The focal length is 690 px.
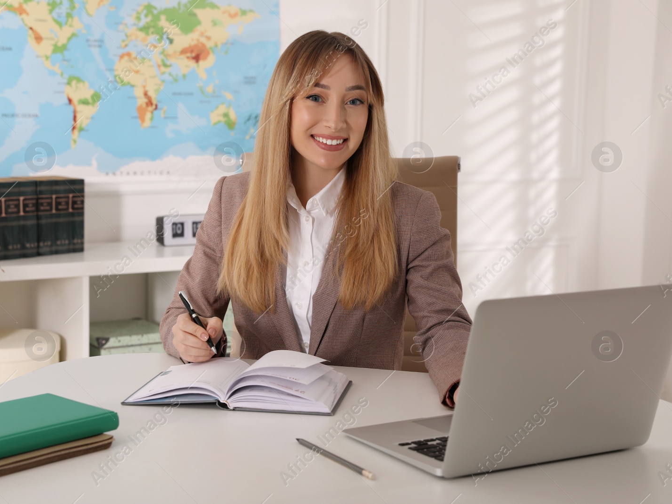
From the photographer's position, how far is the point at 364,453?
96 cm

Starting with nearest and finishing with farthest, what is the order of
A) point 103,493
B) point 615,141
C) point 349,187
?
point 103,493 < point 349,187 < point 615,141

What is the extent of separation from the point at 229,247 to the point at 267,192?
156 millimetres

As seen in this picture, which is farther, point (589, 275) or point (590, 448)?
point (589, 275)

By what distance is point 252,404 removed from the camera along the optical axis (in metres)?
1.12

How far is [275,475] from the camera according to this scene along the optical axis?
88 centimetres

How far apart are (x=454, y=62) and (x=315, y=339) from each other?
2.33 metres

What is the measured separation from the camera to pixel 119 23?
2778 mm

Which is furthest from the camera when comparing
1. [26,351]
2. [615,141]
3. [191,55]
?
[615,141]

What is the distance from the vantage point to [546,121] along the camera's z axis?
373 cm

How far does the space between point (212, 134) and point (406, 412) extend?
2.13 metres

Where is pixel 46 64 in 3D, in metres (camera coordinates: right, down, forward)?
(-1.13, -0.73, 2.66)

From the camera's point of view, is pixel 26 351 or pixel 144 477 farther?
pixel 26 351

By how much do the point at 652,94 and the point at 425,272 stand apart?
7.69 ft

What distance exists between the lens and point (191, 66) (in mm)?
2939

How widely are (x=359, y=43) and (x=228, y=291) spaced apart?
6.69 feet

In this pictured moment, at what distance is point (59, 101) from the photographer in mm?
2698

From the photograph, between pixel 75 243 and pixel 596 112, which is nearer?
pixel 75 243

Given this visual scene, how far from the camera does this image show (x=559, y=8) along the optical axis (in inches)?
144

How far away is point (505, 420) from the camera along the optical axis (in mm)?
853

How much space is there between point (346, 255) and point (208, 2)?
1860 millimetres

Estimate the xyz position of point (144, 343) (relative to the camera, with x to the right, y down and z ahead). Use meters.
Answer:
(-0.73, 0.35, 2.60)

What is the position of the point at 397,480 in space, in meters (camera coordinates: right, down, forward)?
(0.08, 0.29, 0.88)
